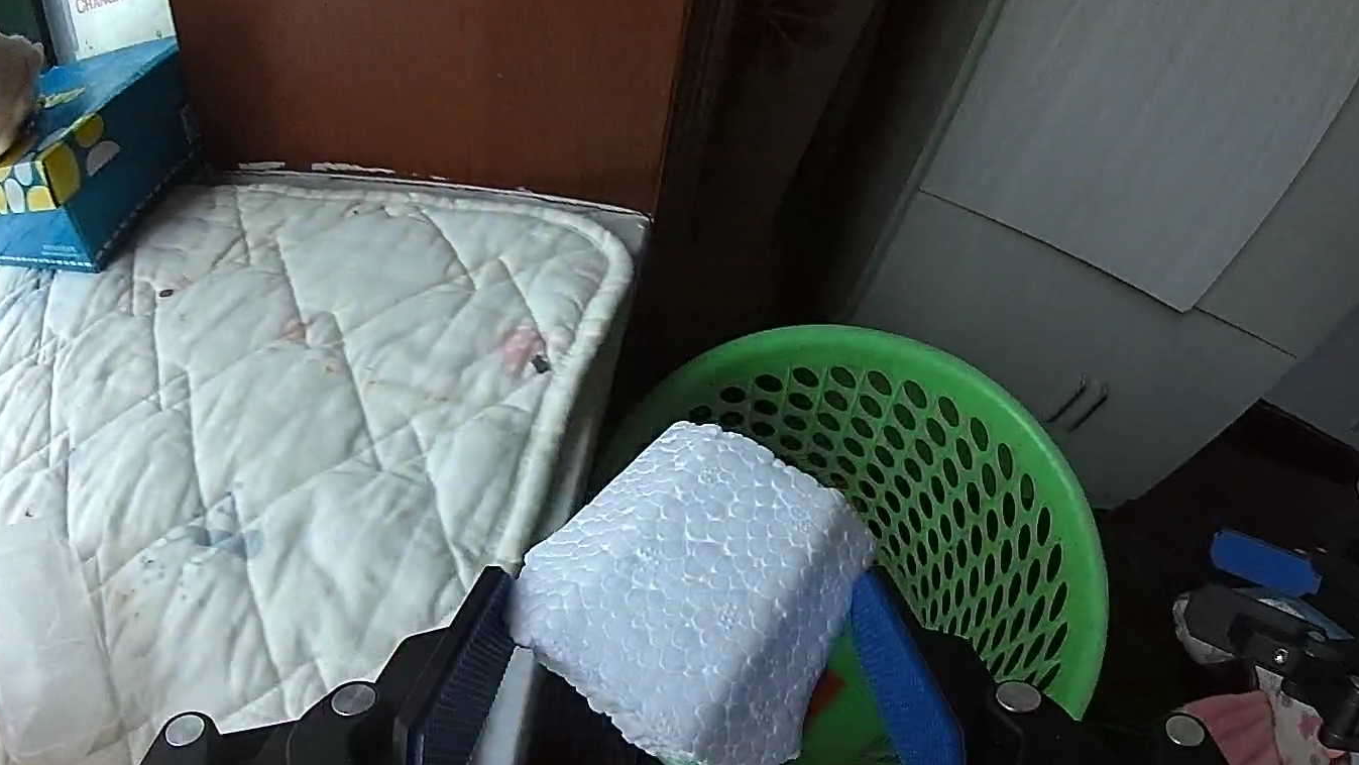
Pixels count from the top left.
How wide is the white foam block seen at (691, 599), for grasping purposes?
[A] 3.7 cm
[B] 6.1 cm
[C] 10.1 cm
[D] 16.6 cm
B
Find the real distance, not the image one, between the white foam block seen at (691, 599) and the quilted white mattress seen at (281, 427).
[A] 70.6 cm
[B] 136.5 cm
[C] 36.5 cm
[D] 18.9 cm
D
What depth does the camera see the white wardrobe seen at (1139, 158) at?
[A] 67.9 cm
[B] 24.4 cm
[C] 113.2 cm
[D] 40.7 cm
D
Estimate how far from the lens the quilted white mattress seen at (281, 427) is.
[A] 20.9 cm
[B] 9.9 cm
A
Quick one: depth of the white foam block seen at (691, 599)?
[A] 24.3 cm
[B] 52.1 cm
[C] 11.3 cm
C
